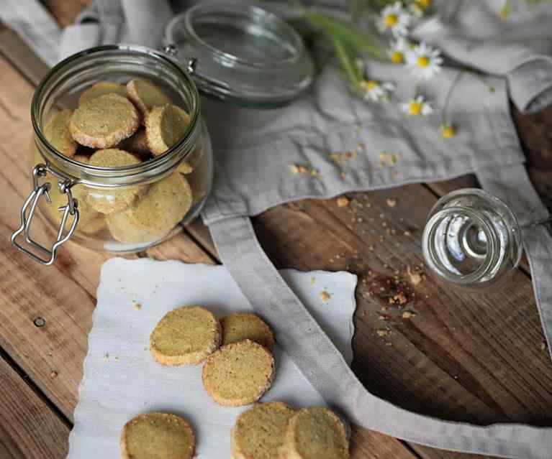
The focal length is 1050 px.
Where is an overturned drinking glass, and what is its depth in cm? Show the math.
Pixel: (472, 240)
Edges: (426, 225), (521, 254)
Span in pixels = sqrt((521 - 426)^2 + (254 - 225)^2) = 99 px
Actual span: about 6.4 cm
Depth = focal length * actual span / span in pixels = 1050 * 6.4 / 99 = 67.9 cm
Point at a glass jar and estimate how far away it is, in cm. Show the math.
Pixel: (124, 187)
Edges: (90, 246), (148, 49)
Span in pixels = sqrt((148 - 90)^2 + (246 - 49)^2) = 205 px
Actual span: about 12.4 cm
Depth = focal length * actual span / span in pixels = 1050 * 12.4 / 205 = 63.5 cm
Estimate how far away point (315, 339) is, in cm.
63.3
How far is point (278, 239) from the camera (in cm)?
69.0
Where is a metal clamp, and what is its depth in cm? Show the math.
Pixel: (31, 213)
Edges: (39, 262), (47, 167)
Span in pixels = sqrt((47 - 39)^2 + (262 - 167)^2) = 95 px
Actual span: about 5.5 cm
Depth = focal length * actual span / span in pixels = 1050 * 5.5 / 95 = 60.8 cm
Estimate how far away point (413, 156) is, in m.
0.73
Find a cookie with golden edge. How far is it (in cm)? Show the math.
Pixel: (152, 212)
Edges: (115, 238), (189, 187)
Span in pixels = sqrt((189 - 115)^2 + (238 - 187)^2) = 90 px
Actual span: about 5.4 cm
Depth = focal length * actual span / span in pixels = 1050 * 5.4 / 90 = 63.0 cm
